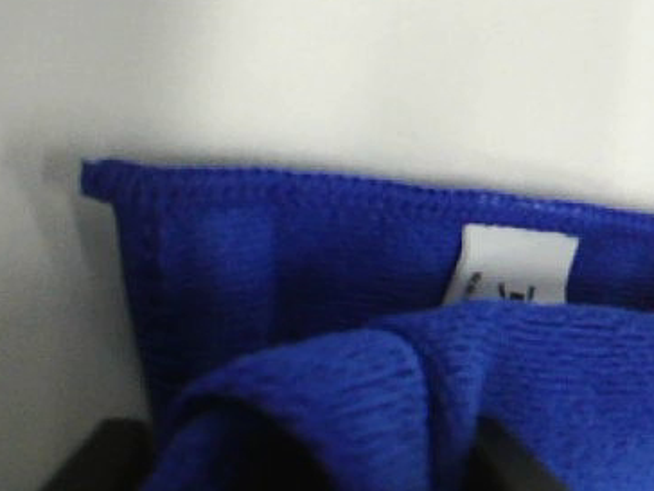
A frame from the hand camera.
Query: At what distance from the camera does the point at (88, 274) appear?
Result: 117 millimetres
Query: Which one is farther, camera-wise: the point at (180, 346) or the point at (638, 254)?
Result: the point at (638, 254)
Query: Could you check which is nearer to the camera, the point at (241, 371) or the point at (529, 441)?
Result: the point at (241, 371)
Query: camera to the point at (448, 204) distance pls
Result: 129 millimetres
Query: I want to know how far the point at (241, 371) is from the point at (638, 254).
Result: 81 millimetres
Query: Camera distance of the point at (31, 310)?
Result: 114 millimetres
